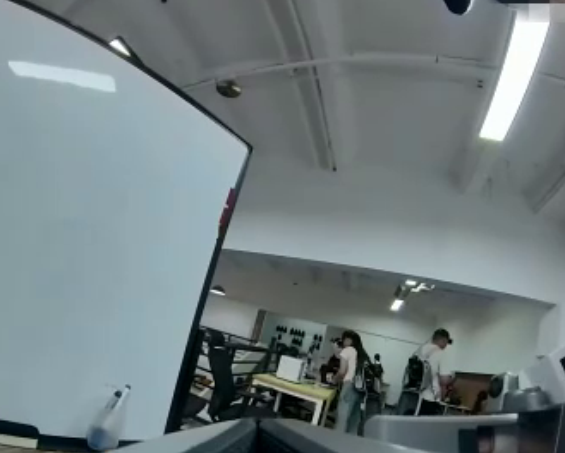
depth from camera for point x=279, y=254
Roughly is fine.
316 centimetres
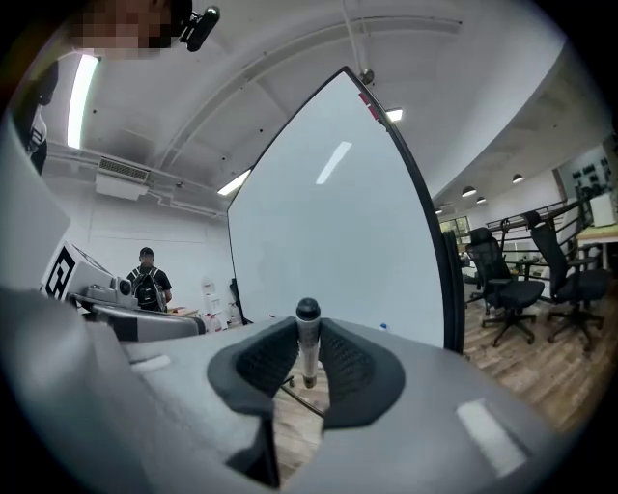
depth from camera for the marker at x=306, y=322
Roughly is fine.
10 centimetres
